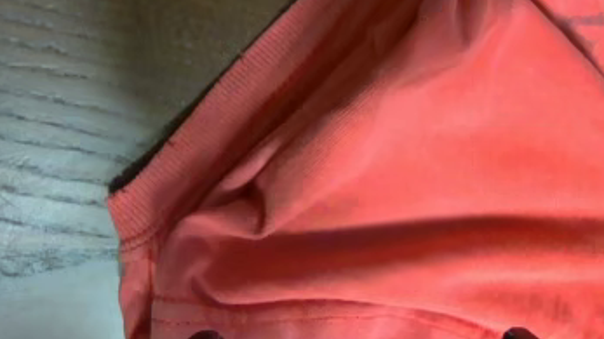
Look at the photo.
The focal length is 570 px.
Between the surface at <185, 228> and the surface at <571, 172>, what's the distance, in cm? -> 14.5
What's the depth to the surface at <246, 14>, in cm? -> 17.2
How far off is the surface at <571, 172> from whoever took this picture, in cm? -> 21.1
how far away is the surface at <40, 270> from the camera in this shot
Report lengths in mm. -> 181
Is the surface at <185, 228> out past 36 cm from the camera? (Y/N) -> N
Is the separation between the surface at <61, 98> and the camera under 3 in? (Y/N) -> N
